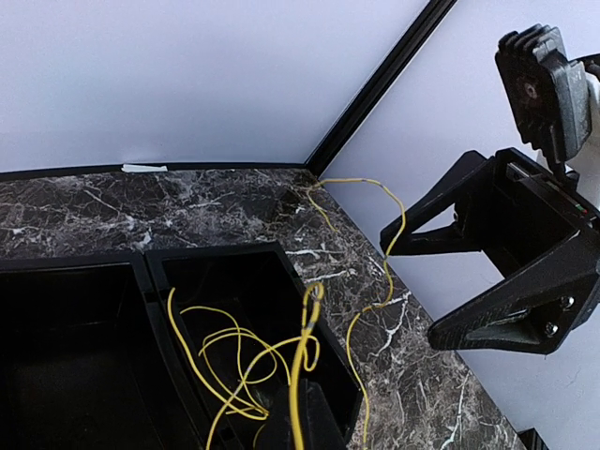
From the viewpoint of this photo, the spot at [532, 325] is 123 millimeters away.
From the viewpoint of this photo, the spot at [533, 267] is 104 millimeters away.
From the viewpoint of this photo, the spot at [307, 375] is 240 millimeters away.
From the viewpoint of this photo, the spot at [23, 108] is 224 millimeters away.
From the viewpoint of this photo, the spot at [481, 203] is 168 millimeters away.
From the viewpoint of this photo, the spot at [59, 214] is 253 millimeters away.
